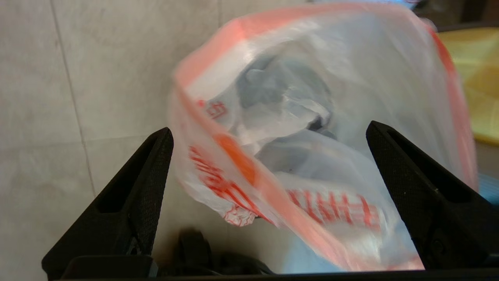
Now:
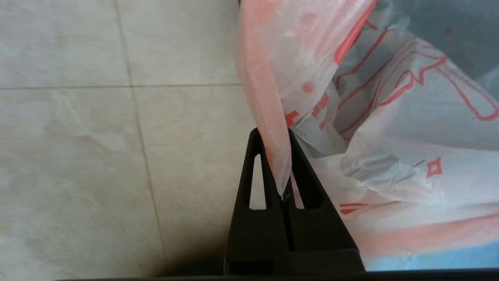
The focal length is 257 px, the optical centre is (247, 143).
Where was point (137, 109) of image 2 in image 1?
[88, 157]
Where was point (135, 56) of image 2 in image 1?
[86, 122]
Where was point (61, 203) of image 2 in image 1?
[19, 242]
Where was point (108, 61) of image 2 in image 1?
[65, 127]
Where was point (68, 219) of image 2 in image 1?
[24, 256]
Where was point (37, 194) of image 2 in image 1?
out of view
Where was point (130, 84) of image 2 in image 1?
[82, 141]
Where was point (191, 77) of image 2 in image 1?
[127, 132]
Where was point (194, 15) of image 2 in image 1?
[126, 94]
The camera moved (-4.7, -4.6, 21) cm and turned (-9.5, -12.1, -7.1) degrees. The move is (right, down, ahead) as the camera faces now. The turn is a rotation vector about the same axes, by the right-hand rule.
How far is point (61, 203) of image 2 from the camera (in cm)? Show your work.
Match in image 1: (19, 242)
Lens distortion: small
Corrected for the turn = (19, 242) rotated by (9.5, 12.1, 7.1) degrees = (102, 165)
Disparity in x = 102 − 61 = 41 px
Pixels from centre = 102 − 247 = -145 px
Depth = (focal length × move right − pixels from centre × move ahead) / disparity = (257 × (-4.7) − (-145) × 21) / 41 = (-1207.9 − (-3045)) / 41 = 1837.1 / 41 = 44.8 cm
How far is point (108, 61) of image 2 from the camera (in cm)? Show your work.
Match in image 1: (65, 127)
Lens distortion: small
Corrected for the turn = (65, 127) rotated by (9.5, 12.1, 7.1) degrees = (138, 70)
Disparity in x = 138 − 108 = 30 px
Pixels from centre = 138 − 247 = -109 px
Depth = (focal length × move right − pixels from centre × move ahead) / disparity = (257 × (-4.7) − (-109) × 21) / 30 = (-1207.9 − (-2289)) / 30 = 1081.1 / 30 = 36.0 cm
